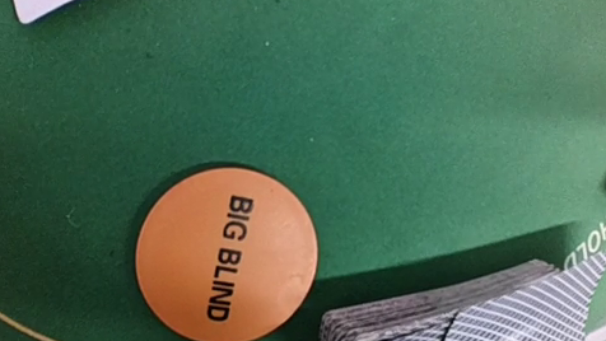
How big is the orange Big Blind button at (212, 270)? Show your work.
Real span ≈ 4.9 cm
Edge pixels: (162, 321), (291, 192)
Span in the image = √((291 - 162)² + (321 - 192)²) = 182 px
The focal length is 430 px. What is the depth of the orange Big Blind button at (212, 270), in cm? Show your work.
Distance from the camera = focal length × real span / span in the image = 430 × 4.9 / 182 = 11.6 cm
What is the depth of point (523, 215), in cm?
15.0
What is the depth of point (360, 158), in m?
0.12
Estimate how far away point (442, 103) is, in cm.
12.8
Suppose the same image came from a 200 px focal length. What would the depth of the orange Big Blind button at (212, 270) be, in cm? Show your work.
Distance from the camera = focal length × real span / span in the image = 200 × 4.9 / 182 = 5.4 cm
